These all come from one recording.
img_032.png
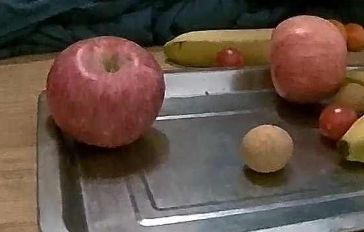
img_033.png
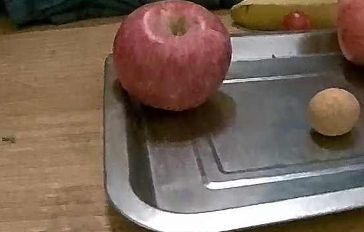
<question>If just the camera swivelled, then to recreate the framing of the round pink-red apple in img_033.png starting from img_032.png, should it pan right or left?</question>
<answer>Left.</answer>
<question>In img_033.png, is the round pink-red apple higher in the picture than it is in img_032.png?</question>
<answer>Yes.</answer>
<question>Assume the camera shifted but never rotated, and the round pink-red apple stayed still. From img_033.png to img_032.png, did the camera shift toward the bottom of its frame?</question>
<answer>No.</answer>
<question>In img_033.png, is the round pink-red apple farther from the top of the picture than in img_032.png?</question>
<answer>No.</answer>
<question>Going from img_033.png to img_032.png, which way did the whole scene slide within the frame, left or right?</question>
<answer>Left.</answer>
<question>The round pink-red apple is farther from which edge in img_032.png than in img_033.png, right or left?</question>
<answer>Right.</answer>
